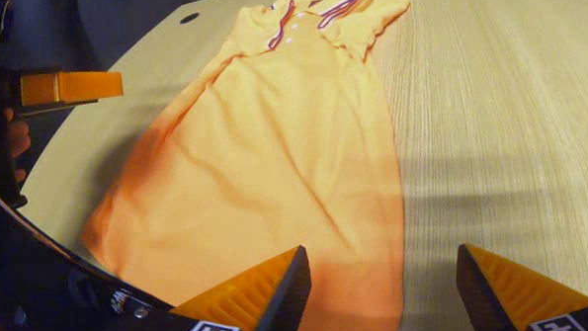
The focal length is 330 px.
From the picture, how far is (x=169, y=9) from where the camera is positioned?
29.82 inches

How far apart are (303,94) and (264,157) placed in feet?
0.326

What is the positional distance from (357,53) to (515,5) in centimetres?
30.8

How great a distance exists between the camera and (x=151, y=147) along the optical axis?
1.213 ft

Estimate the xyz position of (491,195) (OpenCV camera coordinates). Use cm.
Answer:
(15.2, 3.2, 21.4)

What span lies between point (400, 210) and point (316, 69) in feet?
0.749

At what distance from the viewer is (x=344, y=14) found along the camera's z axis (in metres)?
0.416

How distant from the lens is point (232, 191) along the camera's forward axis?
29.6 centimetres

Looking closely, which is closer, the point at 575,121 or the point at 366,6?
the point at 575,121

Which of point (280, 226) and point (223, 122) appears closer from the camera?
point (280, 226)

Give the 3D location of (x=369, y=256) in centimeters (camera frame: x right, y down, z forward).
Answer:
(5.1, 7.7, 22.0)

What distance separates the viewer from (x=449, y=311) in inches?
6.95

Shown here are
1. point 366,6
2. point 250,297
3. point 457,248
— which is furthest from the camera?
point 366,6

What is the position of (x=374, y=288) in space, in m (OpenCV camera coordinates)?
(0.051, 0.100, 0.205)

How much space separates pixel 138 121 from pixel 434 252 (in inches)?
16.67

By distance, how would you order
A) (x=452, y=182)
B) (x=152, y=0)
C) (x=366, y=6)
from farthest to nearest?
(x=152, y=0)
(x=366, y=6)
(x=452, y=182)

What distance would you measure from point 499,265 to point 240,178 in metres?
0.239

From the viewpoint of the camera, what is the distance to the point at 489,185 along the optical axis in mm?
219

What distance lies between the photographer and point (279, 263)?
143 millimetres

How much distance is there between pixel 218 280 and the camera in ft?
0.806

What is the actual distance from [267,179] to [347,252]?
0.354 feet

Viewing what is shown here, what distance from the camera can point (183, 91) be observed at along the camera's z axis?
1.327 ft

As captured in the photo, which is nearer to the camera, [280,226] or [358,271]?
[358,271]
